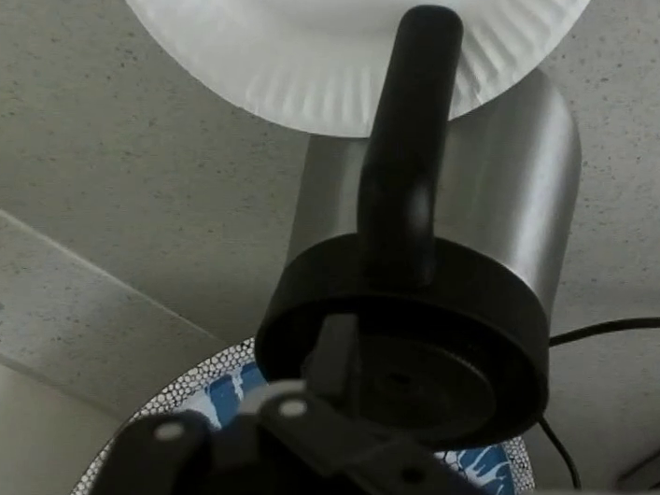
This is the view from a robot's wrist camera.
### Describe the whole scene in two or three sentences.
A silver and black appliance with a long black handle sits on a grey counter, between a white plate with a ridged rim and a blue and white patterned round item. A black cord runs along the right side. Dark gripper parts are visible at the bottom of the view.

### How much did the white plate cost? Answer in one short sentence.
I can't tell its price from the photo.

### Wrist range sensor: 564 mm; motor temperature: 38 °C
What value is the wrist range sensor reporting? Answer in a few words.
564 mm

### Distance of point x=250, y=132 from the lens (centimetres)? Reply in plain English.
The scene depth at point x=250, y=132 is 45.6 centimetres.

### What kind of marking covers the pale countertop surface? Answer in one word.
Speckles

